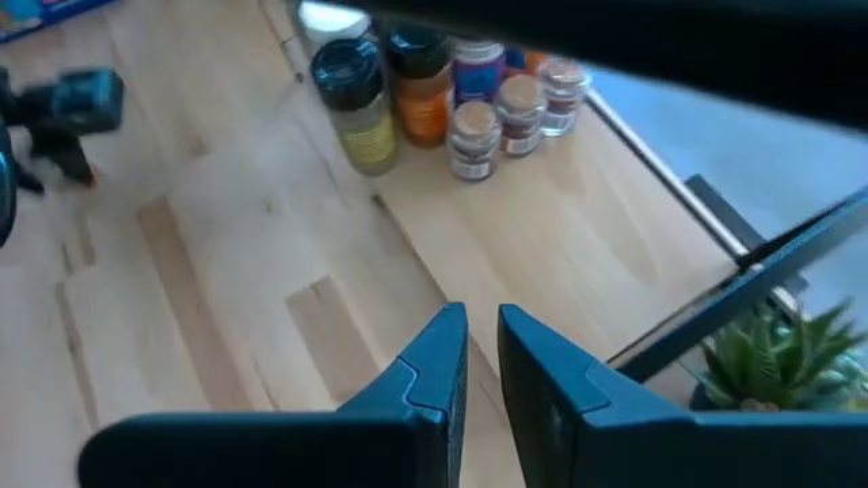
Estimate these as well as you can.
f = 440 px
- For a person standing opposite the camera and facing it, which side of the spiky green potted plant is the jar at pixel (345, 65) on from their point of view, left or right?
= right
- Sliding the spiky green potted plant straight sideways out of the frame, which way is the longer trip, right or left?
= left
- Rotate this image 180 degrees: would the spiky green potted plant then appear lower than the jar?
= no
